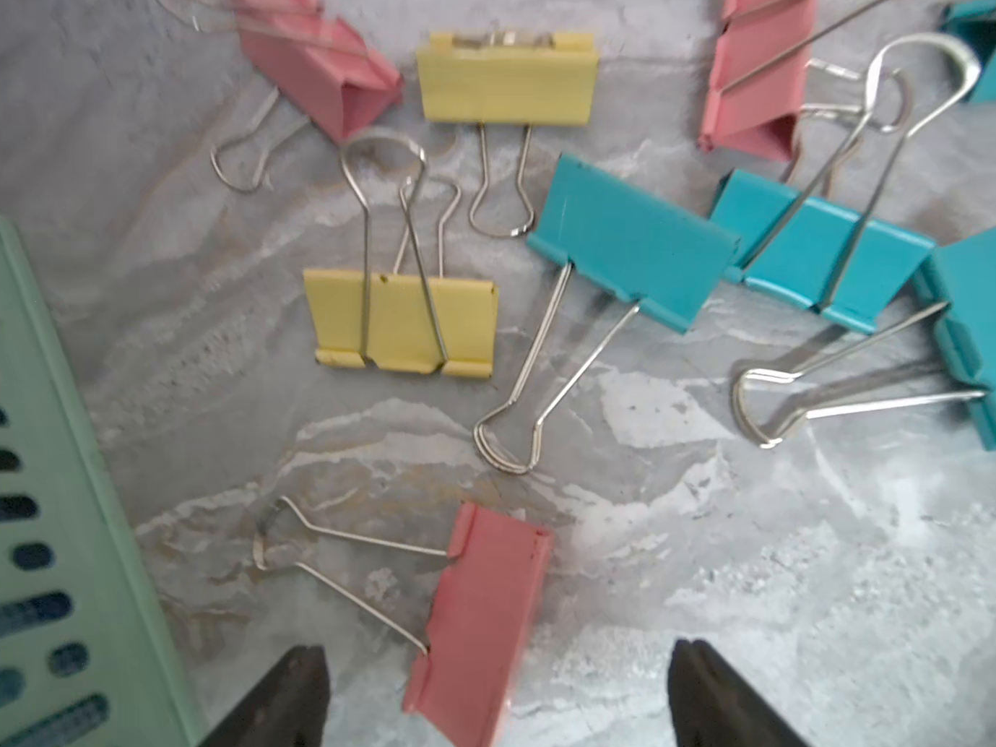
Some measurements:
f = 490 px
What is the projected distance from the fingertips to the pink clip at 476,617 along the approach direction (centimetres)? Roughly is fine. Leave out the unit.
2

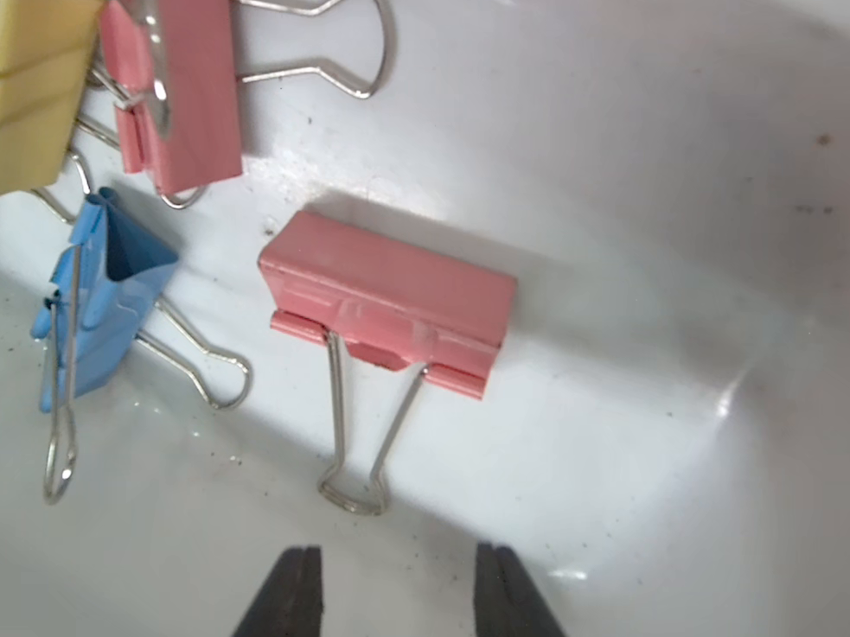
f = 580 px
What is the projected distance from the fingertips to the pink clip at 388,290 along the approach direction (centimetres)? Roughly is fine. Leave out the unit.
4

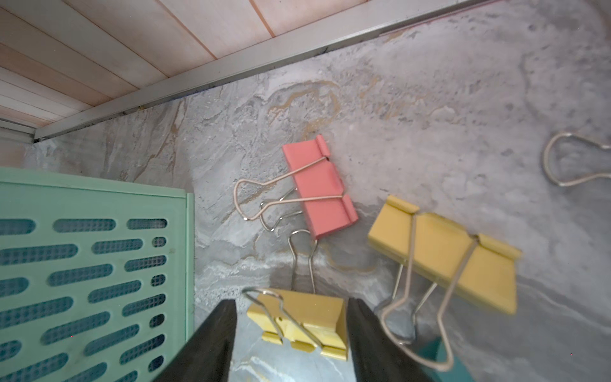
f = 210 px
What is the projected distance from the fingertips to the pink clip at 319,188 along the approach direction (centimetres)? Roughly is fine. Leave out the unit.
4

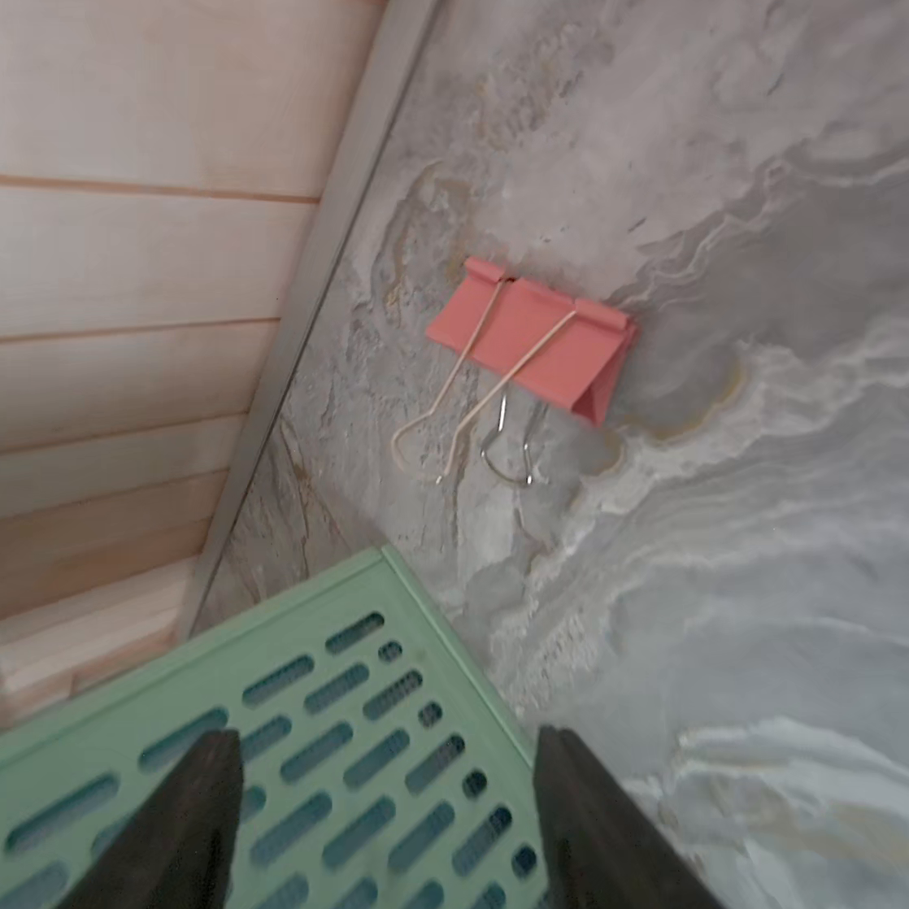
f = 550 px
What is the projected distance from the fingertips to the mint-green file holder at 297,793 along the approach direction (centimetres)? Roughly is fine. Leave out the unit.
4

